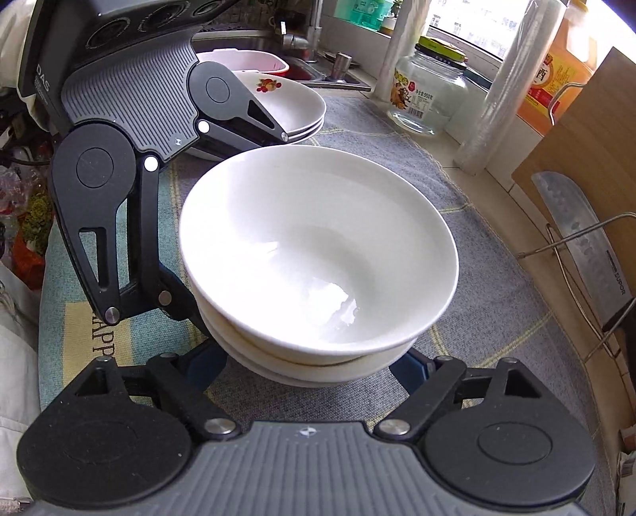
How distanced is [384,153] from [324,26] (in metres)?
0.64

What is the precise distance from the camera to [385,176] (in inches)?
5.15

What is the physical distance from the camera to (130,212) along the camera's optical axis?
0.12 m

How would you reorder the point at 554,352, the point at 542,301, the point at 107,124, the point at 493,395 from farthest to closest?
the point at 542,301, the point at 554,352, the point at 107,124, the point at 493,395

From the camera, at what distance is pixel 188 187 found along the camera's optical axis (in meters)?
0.23

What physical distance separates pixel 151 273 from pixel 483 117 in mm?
401

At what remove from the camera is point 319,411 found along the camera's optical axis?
6.03 inches

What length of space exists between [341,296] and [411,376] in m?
0.05

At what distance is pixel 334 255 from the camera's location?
5.65 inches

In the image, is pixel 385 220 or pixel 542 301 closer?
pixel 385 220

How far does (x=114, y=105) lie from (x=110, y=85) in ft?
0.04

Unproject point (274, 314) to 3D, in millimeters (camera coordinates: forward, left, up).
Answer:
(126, 14, -19)

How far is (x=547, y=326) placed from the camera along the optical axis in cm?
21.7

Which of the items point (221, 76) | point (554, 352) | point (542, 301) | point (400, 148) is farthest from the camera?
point (400, 148)

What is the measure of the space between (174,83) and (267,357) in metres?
0.14

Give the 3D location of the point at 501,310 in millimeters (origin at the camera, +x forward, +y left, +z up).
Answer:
(217, -170, -34)

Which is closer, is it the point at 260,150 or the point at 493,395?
the point at 493,395

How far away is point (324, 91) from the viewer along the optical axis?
0.42 meters

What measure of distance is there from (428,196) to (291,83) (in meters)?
0.21

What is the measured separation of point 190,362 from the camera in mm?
99

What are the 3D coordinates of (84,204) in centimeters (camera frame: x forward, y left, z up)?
(9.0, 8.9, 2.7)

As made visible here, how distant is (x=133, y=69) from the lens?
0.10 meters

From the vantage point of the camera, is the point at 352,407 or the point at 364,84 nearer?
the point at 352,407
